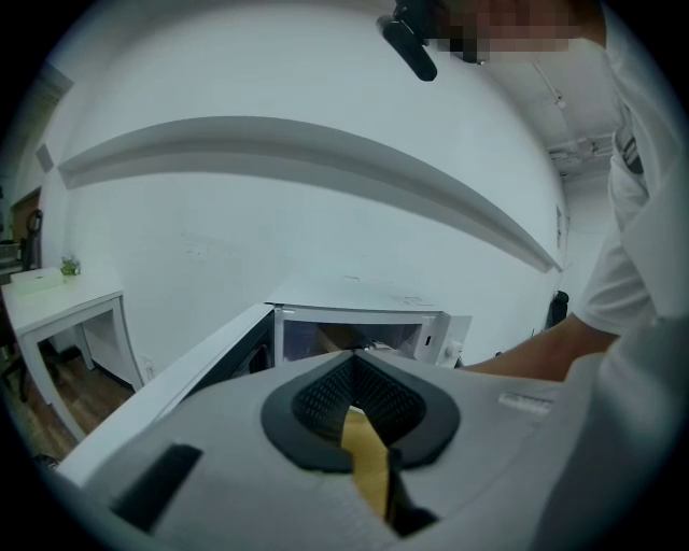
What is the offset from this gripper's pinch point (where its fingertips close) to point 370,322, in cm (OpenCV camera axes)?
(3.5, 3.7, 18.2)

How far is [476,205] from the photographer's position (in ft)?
2.378

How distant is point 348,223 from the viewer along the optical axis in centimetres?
65.5

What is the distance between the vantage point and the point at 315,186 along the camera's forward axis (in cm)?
60.9

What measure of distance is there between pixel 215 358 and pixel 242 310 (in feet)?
1.958

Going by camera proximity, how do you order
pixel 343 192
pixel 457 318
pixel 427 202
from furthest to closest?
pixel 427 202
pixel 343 192
pixel 457 318

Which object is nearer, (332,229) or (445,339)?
(445,339)

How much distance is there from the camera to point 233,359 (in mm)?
119

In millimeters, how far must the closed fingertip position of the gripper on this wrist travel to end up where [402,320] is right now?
223

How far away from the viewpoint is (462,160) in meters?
0.570

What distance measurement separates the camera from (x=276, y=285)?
615 millimetres

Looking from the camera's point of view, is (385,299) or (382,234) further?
(382,234)

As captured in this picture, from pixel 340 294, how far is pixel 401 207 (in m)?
0.555

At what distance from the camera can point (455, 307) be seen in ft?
2.790

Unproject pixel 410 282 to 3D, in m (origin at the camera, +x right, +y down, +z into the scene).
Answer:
(0.305, 0.042, 0.753)

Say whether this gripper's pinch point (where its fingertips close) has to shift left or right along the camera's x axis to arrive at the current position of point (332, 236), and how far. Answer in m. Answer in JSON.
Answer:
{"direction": "left", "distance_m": 0.070}

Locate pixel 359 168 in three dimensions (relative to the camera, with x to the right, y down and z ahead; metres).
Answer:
(0.050, -0.462, 0.637)

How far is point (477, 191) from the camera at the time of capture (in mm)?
605

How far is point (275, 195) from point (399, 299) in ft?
1.943

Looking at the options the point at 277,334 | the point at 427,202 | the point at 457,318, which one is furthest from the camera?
the point at 427,202

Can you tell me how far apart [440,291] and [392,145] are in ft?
2.390

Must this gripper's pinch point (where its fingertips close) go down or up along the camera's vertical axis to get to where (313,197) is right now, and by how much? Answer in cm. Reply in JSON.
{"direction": "up", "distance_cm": 36.2}

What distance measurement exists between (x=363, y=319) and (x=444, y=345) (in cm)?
20.3

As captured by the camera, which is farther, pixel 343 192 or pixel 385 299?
pixel 343 192

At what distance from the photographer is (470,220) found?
2.645ft

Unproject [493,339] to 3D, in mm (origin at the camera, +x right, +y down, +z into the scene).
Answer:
(1224, 553, 1033)

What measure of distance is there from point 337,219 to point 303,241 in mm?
168
